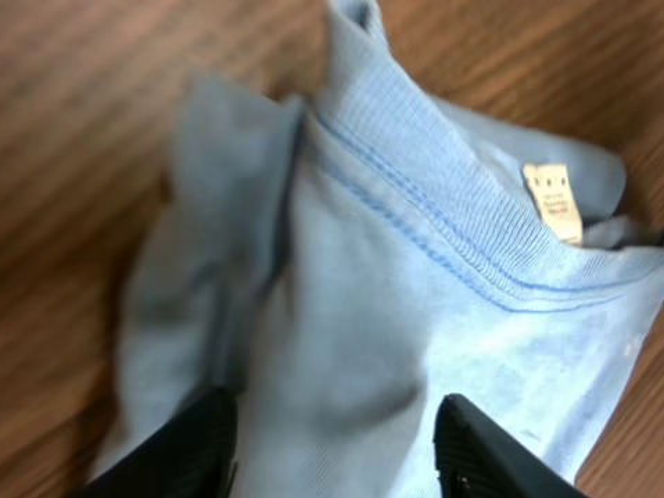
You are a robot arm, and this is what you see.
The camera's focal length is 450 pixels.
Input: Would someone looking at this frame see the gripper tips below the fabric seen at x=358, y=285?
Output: Yes.
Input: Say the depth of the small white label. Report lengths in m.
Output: Approx. 0.167 metres.
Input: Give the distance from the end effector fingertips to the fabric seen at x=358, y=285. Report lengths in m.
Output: Approx. 0.055 metres.
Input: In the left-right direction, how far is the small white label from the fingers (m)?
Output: Right by 0.077 metres.
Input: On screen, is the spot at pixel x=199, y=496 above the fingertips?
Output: No.
